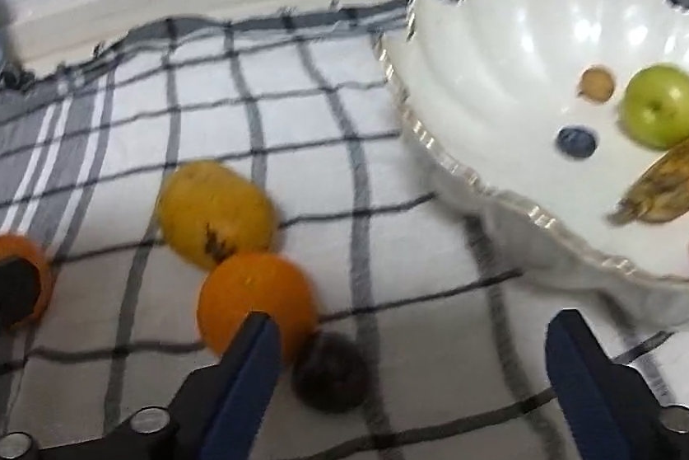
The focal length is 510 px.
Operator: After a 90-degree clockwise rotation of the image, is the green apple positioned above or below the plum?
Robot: Below.
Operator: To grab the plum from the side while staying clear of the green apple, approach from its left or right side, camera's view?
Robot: Left.
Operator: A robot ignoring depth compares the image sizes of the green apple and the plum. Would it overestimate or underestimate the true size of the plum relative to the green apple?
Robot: Overestimate.
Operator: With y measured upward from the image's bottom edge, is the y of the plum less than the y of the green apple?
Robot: Yes.
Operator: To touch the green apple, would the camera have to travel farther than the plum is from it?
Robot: Yes.
